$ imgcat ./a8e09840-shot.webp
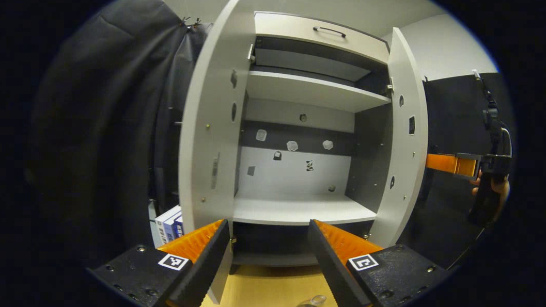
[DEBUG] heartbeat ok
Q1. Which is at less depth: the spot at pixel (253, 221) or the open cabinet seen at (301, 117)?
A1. In the comparison between the spot at pixel (253, 221) and the open cabinet seen at (301, 117), the closer to the camera is the spot at pixel (253, 221).

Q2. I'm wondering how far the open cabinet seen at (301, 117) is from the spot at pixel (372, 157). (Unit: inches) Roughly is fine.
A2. A straight line from the spot at pixel (372, 157) to the open cabinet seen at (301, 117) would be 13 inches long.

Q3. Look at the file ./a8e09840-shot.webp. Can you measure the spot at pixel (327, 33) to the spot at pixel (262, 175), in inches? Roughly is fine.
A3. The segment joining the spot at pixel (327, 33) and the spot at pixel (262, 175) has a length of 26 inches.

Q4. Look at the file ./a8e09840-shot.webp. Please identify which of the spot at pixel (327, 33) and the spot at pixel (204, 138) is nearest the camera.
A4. Comparing how far the spot at pixel (327, 33) and the spot at pixel (204, 138) are from the camera, the nearer is the spot at pixel (204, 138).

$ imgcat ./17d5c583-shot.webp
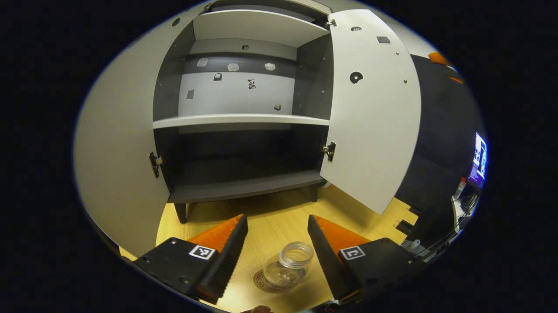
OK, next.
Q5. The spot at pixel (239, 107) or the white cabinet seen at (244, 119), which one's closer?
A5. Of the white cabinet seen at (244, 119) and the spot at pixel (239, 107), the one in front from the camera's view is the white cabinet seen at (244, 119).

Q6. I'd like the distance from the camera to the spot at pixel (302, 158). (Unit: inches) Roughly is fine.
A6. From the lens, the spot at pixel (302, 158) is about 22 inches away.

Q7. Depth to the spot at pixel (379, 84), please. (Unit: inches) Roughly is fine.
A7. The range from the camera to the spot at pixel (379, 84) is 8 inches.

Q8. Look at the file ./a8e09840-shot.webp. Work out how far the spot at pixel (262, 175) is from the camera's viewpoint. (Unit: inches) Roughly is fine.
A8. Measured from the camera, the spot at pixel (262, 175) is 27 inches away.

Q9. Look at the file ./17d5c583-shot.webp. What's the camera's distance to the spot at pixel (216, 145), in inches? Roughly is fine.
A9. The camera depth at the spot at pixel (216, 145) is 20 inches.

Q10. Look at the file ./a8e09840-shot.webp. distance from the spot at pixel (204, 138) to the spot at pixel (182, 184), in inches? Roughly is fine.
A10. The distance from the spot at pixel (204, 138) to the spot at pixel (182, 184) is 2 inches.

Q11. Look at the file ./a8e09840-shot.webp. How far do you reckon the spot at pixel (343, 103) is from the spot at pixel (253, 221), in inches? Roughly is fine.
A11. Between the spot at pixel (343, 103) and the spot at pixel (253, 221), the distance is 22 inches.

